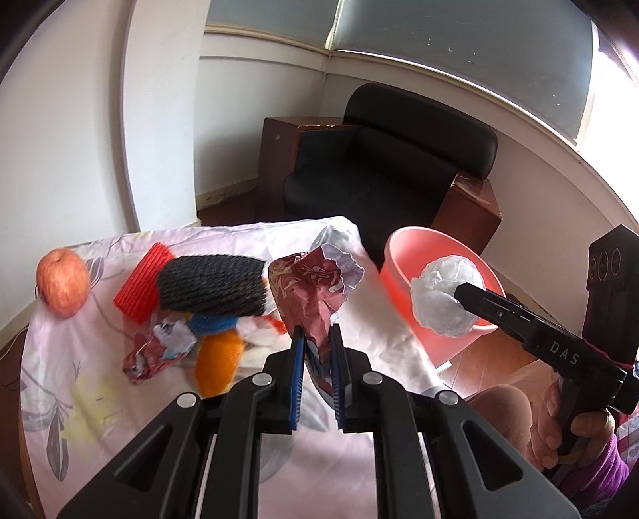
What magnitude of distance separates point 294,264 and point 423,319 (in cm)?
10.3

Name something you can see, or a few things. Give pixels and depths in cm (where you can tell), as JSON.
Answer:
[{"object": "black ribbed roll", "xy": [212, 283], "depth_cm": 19.0}, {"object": "red apple", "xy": [62, 281]}, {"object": "bench", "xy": [360, 459], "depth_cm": 16.3}, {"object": "crumpled maroon-and-white paper wrapper", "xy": [315, 279], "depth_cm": 13.5}, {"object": "coral-pink plastic bin", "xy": [399, 263]}]

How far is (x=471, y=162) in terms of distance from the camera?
2.914 feet

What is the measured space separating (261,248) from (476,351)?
990 mm

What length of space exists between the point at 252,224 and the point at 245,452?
1.079 feet

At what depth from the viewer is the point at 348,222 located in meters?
0.42

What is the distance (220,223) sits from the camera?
3.724 ft

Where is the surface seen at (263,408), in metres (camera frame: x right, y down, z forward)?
(-0.017, 0.044, 0.069)

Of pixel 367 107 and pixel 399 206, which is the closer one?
pixel 399 206

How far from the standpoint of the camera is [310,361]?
0.12 metres

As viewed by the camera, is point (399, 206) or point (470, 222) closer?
point (470, 222)

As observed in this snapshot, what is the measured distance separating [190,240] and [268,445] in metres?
0.27

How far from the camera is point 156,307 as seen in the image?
205mm

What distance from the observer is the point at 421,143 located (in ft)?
3.22

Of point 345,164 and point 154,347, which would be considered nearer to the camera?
point 154,347

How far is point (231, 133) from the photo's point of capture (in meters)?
1.09

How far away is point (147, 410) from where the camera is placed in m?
0.15

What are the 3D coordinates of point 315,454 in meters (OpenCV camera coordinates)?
(-0.002, 0.154, 0.165)
